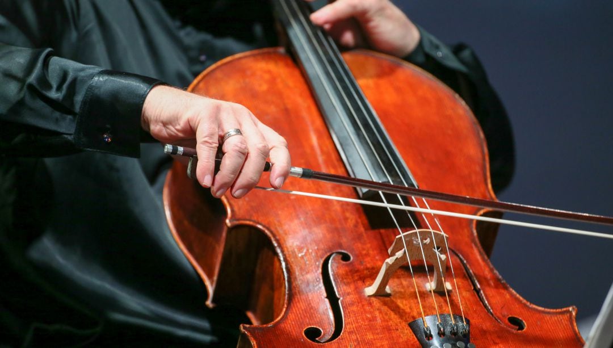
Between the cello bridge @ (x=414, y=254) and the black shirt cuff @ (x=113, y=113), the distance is 385 millimetres.
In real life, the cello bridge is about 102 millimetres long.
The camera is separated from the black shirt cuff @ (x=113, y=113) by 989 millimetres.
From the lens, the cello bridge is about 929 millimetres away.
